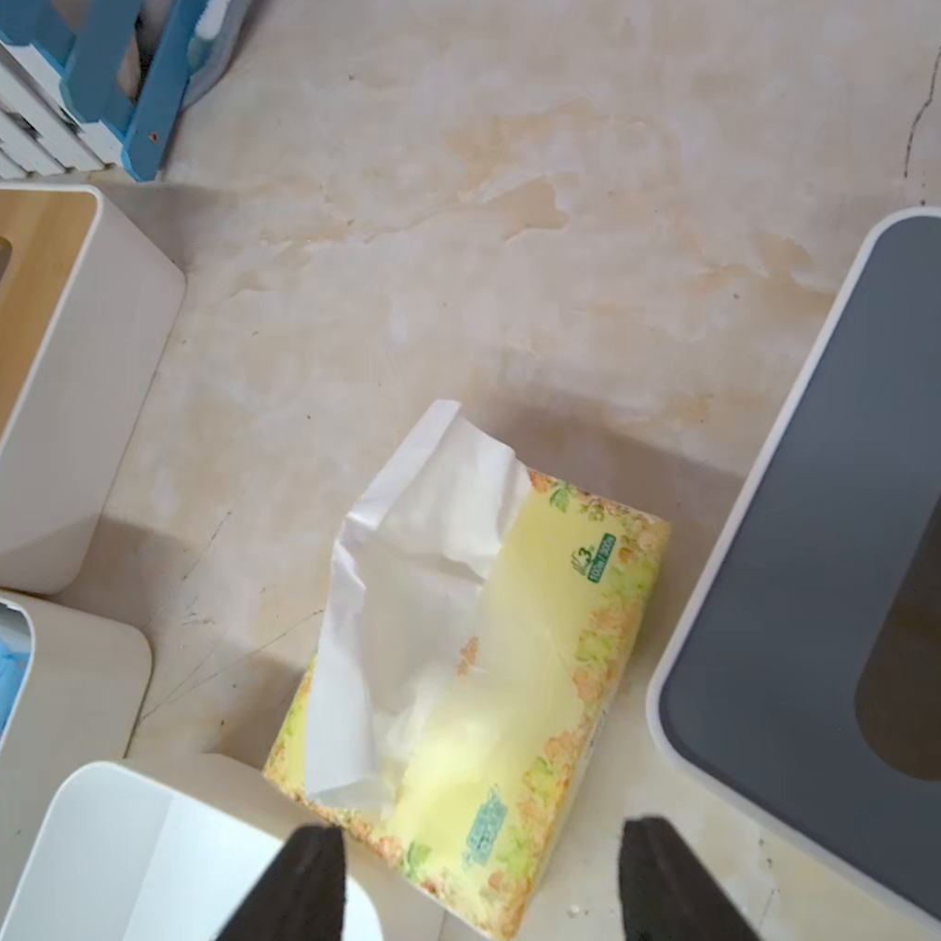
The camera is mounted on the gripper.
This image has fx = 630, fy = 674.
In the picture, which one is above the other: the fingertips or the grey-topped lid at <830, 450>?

The grey-topped lid at <830, 450>.

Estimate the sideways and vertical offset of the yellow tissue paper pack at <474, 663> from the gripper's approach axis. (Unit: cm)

0.1cm left, then 3.4cm down.

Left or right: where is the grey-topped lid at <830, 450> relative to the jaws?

right

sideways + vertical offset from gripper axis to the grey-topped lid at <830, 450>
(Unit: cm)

10.0cm right, then 2.4cm up.

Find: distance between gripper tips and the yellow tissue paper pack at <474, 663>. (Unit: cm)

Approximately 9.4cm.

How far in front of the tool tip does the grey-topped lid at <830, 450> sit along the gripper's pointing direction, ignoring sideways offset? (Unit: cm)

10.5cm forward.

